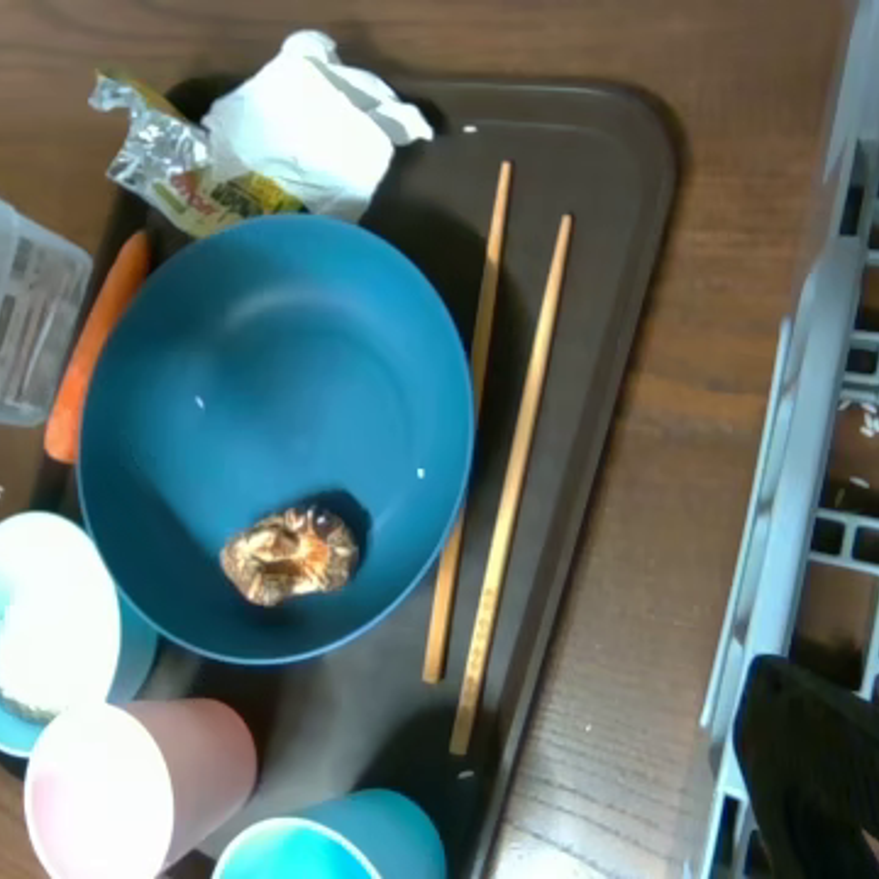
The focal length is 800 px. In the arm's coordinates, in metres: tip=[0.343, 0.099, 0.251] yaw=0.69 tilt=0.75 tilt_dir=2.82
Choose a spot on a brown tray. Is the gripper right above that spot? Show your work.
Brown tray: pixel (345, 711)
Spot straight below the gripper: (613, 628)
Error right in the picture ≈ -0.120 m
Error up in the picture ≈ -0.041 m
Picture right, in the arm's axes = (cos(yaw), sin(yaw)) = (cos(0.69), sin(0.69)) = (0.771, 0.637)
Picture up, in the arm's axes = (-sin(yaw), cos(yaw)) = (-0.637, 0.771)
Move = error right × picture right + error up × picture up = -0.120 × (0.771, 0.637) + (-0.041) × (-0.637, 0.771) = (-0.066, -0.108) m
Goal = tip + move = (0.343, 0.099) + (-0.066, -0.108) = (0.277, -0.009) m
Distance to move = √((-0.066)² + (-0.108)²) = 0.127 m
Lined up (within 0.02 m)? 0.127 ≥ 0.02, so no
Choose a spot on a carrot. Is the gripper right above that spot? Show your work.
Carrot: pixel (57, 450)
Spot straight below the gripper: (613, 628)
Error right in the picture ≈ -0.283 m
Error up in the picture ≈ 0.089 m
Picture right, in the arm's axes = (cos(yaw), sin(yaw)) = (cos(0.69), sin(0.69)) = (0.771, 0.637)
Picture up, in the arm's axes = (-sin(yaw), cos(yaw)) = (-0.637, 0.771)
Move = error right × picture right + error up × picture up = -0.283 × (0.771, 0.637) + 0.089 × (-0.637, 0.771) = (-0.275, -0.112) m
Goal = tip + move = (0.343, 0.099) + (-0.275, -0.112) = (0.068, -0.013) m
Distance to move = √((-0.275)² + (-0.112)²) = 0.297 m
Lined up (within 0.02 m)? 0.297 ≥ 0.02, so no
